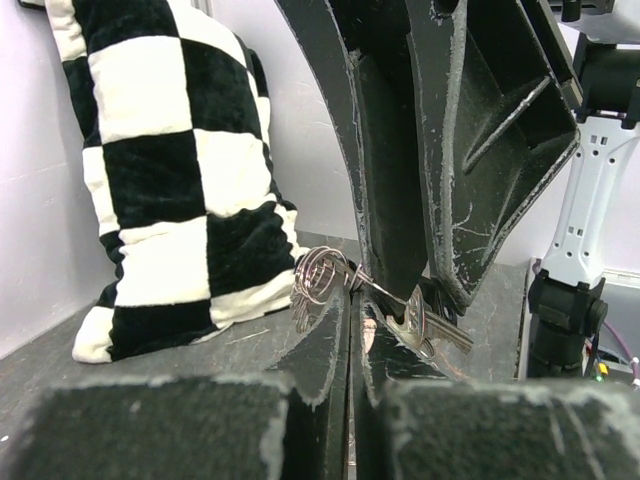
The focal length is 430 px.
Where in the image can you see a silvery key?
[430, 324]

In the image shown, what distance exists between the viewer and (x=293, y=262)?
0.737m

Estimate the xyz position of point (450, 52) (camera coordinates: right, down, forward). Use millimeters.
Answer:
(35, -50, 112)

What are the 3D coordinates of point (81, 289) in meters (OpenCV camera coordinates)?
(-0.424, 0.089, 0.808)

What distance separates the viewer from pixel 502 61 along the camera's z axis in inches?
5.30

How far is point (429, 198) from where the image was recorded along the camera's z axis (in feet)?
0.368

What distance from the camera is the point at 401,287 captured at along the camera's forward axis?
12.9 cm

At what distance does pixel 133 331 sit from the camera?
63.6 centimetres

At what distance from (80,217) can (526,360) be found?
2.508 ft

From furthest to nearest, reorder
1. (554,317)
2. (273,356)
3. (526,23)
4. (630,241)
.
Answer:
(630,241), (273,356), (554,317), (526,23)

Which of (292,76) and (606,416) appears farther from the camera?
(292,76)

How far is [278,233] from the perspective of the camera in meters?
0.730

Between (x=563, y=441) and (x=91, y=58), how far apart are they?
82.3cm

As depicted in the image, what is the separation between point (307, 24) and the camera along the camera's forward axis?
147mm

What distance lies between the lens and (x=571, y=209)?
472mm

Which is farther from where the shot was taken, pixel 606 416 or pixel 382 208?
pixel 382 208

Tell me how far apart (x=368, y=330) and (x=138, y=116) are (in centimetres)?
69.0

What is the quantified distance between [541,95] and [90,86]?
745 mm
